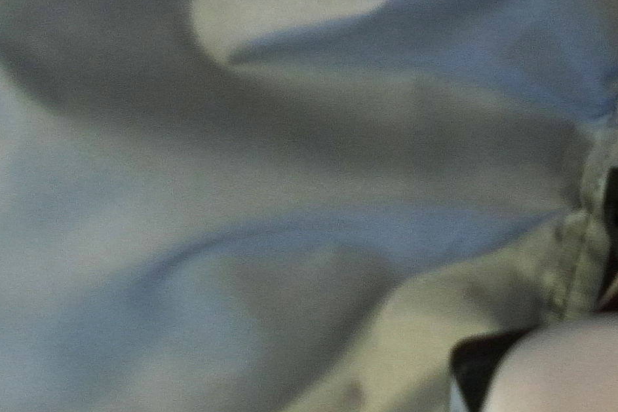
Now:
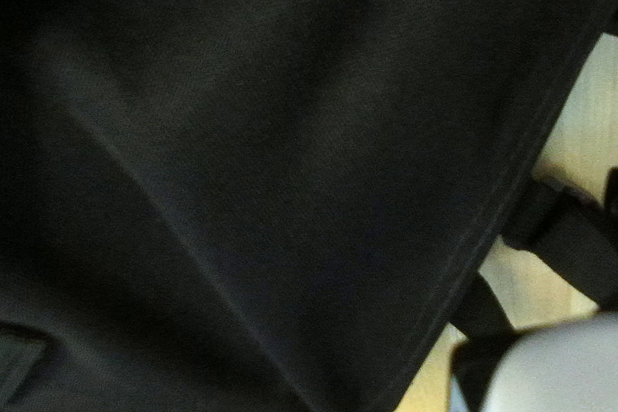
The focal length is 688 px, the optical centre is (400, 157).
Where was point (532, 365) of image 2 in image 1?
on the gripper
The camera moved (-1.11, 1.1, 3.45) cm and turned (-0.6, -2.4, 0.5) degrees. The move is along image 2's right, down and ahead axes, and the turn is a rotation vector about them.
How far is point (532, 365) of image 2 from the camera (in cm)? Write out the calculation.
In image 1: it moves with the camera, so can't triangulate
Depth ≈ 8.5 cm
